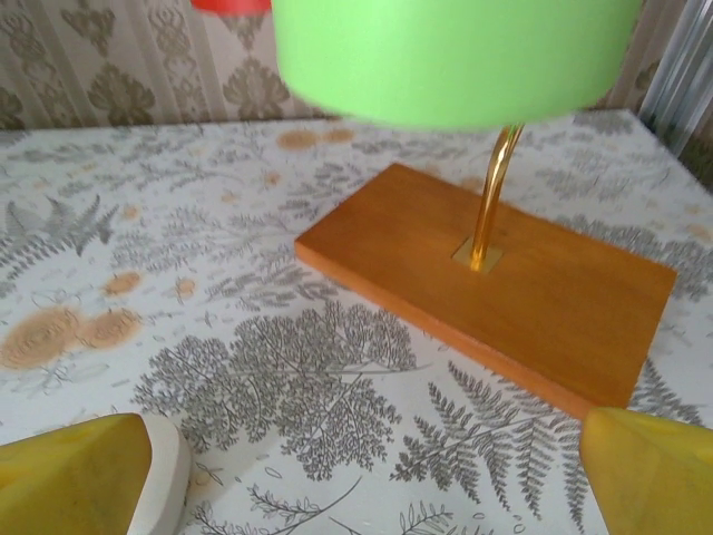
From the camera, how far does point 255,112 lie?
46.5cm

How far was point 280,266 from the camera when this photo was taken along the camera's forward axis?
30.3 centimetres

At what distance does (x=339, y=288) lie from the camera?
0.29 metres

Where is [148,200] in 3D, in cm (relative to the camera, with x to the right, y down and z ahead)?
(-17.7, -5.6, 36.2)

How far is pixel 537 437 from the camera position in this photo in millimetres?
213

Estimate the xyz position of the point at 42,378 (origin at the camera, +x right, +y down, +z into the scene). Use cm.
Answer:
(-18.0, 6.3, 24.5)

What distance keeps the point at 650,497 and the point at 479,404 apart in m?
0.16

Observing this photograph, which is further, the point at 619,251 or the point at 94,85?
the point at 94,85

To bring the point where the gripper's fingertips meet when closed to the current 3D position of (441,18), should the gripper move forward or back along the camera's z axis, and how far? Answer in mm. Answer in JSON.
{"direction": "back", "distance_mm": 21}

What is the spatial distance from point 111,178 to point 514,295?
353mm

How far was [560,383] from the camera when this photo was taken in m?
0.21

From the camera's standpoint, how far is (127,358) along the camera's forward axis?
0.25 metres

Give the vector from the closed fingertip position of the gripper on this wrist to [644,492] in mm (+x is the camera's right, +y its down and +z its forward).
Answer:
(48, 4, -18)

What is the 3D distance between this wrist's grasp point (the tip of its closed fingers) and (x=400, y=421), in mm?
136

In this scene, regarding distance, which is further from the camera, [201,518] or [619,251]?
[619,251]

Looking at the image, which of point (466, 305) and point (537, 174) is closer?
point (466, 305)

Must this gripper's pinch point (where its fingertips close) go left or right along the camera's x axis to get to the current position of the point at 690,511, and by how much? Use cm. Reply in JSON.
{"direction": "right", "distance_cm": 4.9}

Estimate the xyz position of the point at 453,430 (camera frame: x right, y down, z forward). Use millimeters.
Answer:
(47, 82, 217)

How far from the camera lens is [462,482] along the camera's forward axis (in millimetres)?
200

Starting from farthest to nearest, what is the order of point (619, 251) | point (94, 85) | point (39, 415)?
1. point (94, 85)
2. point (619, 251)
3. point (39, 415)

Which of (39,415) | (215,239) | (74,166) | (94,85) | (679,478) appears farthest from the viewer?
(94,85)

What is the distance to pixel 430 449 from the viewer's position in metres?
0.21

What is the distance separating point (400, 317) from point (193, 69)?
34.1 cm

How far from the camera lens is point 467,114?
0.08 metres

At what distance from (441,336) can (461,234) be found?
0.258 feet

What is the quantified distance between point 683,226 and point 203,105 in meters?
0.45

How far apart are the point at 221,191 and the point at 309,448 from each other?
0.24m
